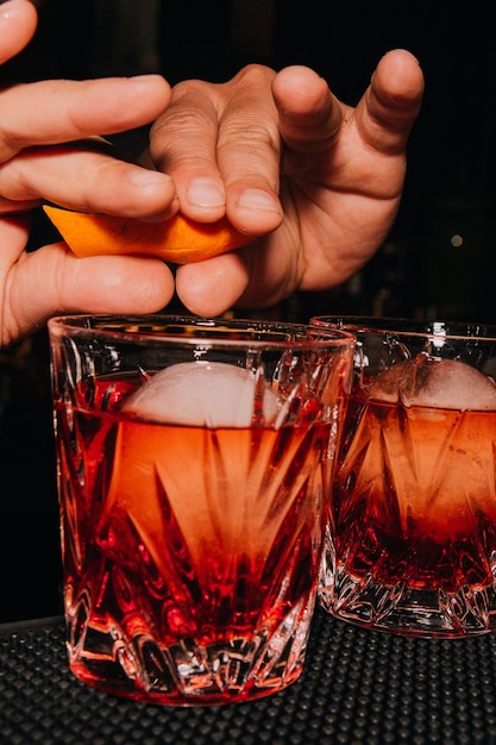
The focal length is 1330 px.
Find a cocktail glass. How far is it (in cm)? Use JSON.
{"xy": [192, 498], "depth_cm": 34.8}
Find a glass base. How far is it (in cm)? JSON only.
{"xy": [190, 663], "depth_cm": 34.9}
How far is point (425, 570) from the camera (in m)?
0.41
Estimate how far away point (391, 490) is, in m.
0.41
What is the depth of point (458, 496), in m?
0.41
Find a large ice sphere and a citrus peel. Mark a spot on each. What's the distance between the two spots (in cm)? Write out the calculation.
Large ice sphere: at (205, 396), depth ≈ 34.7 cm
Citrus peel: at (145, 236), depth ≈ 40.6 cm
Offset in the image plane ≈ 5.2 cm
Depth offset = 40.6 - 34.7 = 5.9 cm
Distance = sqrt(offset in the image plane^2 + depth offset^2) = sqrt(5.2^2 + 5.9^2) = 7.9 cm
